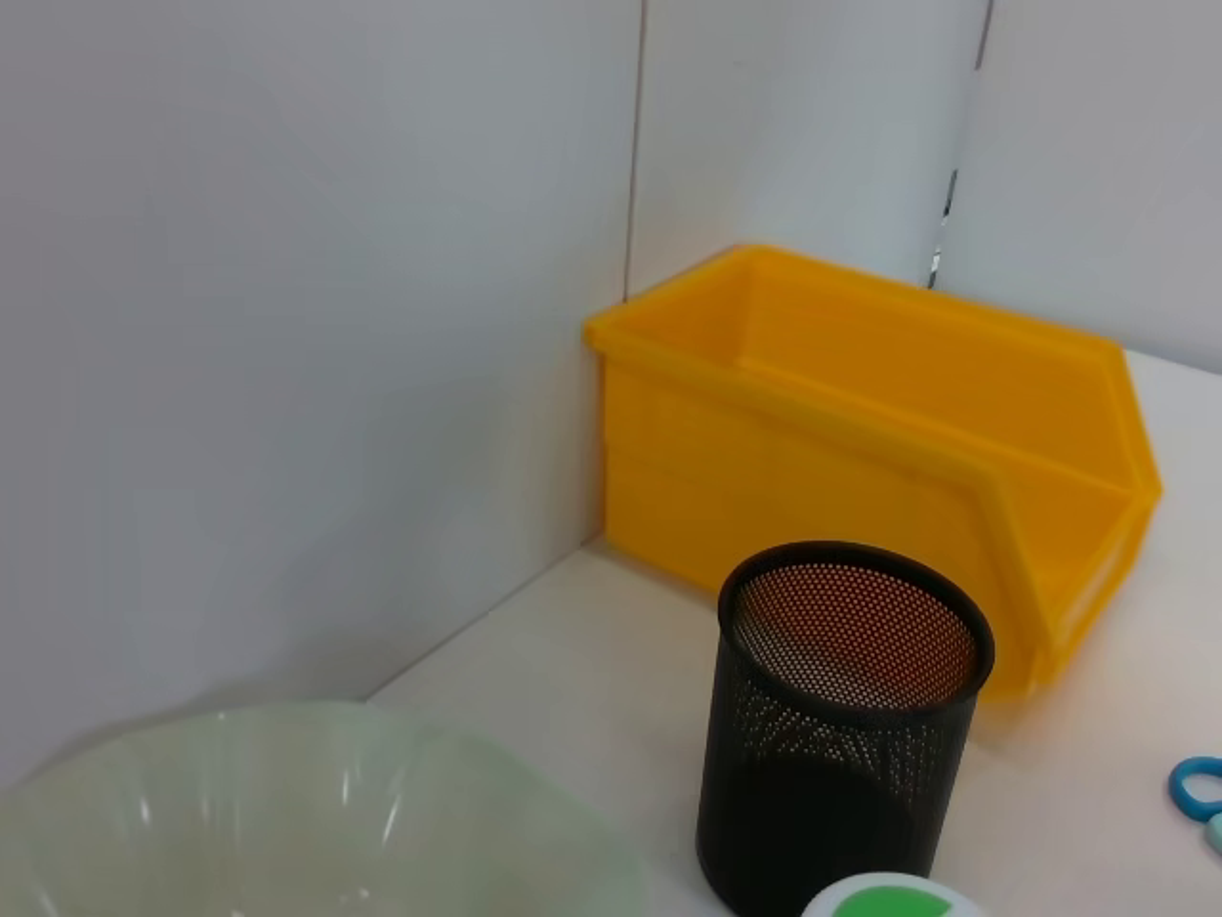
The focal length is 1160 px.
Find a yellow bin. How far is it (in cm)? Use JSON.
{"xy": [791, 400], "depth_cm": 44.5}
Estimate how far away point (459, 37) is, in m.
0.377
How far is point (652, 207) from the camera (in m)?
0.508
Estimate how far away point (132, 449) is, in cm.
33.6
